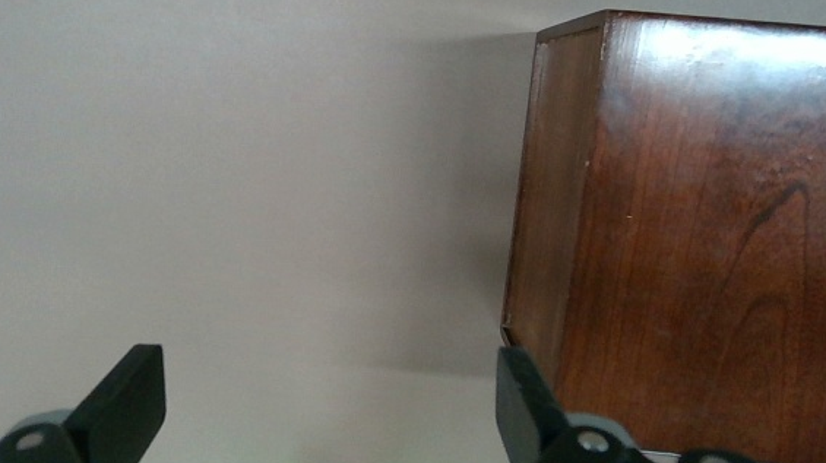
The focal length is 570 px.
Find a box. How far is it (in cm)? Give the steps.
Pixel: (683, 246)
Edge pixels: (660, 448), (696, 17)
Apparent size = sqrt((696 - 660)**2 + (448 - 17)**2) = 433 px
Real size ~ 33.8 cm
Distance from the camera = focal length * real size / apparent size = 570 * 33.8 / 433 = 44.5 cm
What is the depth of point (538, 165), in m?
0.566
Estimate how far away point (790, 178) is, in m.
0.416
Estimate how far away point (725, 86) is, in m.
0.410
